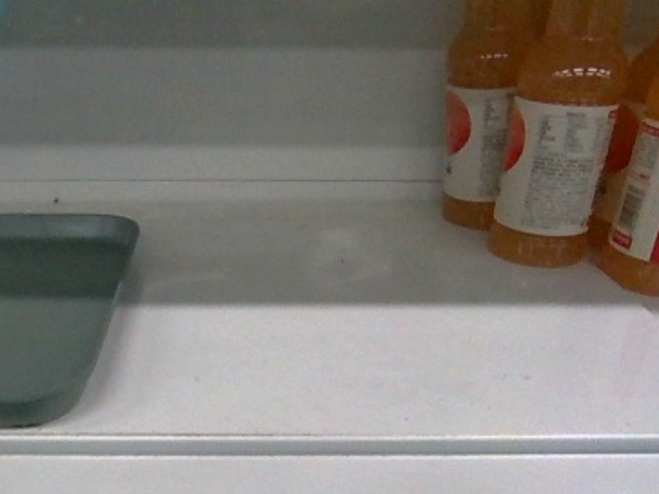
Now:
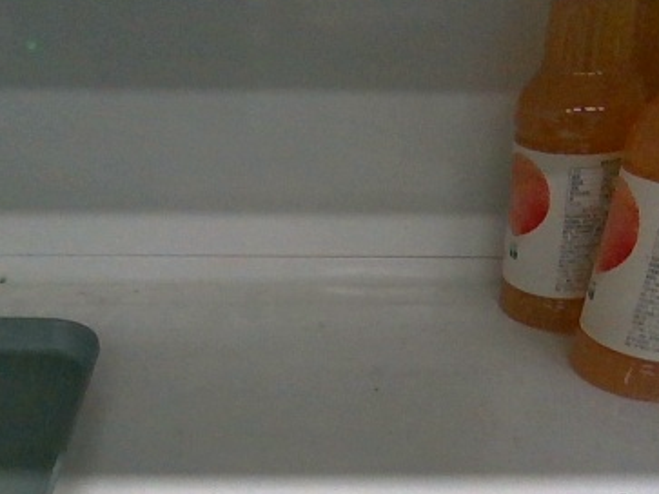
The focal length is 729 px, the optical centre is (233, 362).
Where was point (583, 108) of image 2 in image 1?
[493, 55]
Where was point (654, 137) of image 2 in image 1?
[534, 69]
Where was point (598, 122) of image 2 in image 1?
[503, 65]
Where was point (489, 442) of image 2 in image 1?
[420, 289]
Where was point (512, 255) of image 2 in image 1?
[448, 171]
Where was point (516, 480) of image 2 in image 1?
[436, 308]
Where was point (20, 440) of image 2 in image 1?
[87, 286]
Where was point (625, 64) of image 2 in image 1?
[521, 22]
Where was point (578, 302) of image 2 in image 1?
[493, 202]
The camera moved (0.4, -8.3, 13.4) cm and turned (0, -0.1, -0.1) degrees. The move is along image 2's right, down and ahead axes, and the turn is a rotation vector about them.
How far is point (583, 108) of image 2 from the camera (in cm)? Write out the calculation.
In image 1: (493, 55)
Lens distortion: small
With the camera's turn undone = (493, 55) rotated by (0, 0.1, 0.1) degrees = (495, 55)
Parallax in x = 495 - 583 = -88 px
Pixels from centre = 495 - 233 = 262 px
Depth = (focal length * move right - pixels from centre * move ahead) / parallax = (729 * 0.4 - 262 * 13.4) / (-88) = (291.6 - 3510.8) / (-88) = -3219.2 / (-88) = 36.6 cm
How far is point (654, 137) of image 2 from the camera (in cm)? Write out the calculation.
In image 1: (534, 69)
Lens distortion: small
With the camera's turn undone = (534, 69) rotated by (0, 0.1, 0.1) degrees = (536, 69)
Parallax in x = 536 - 654 = -118 px
Pixels from centre = 536 - 233 = 303 px
Depth = (focal length * move right - pixels from centre * move ahead) / parallax = (729 * 0.4 - 303 * 13.4) / (-118) = (291.6 - 4060.2) / (-118) = -3768.6 / (-118) = 31.9 cm
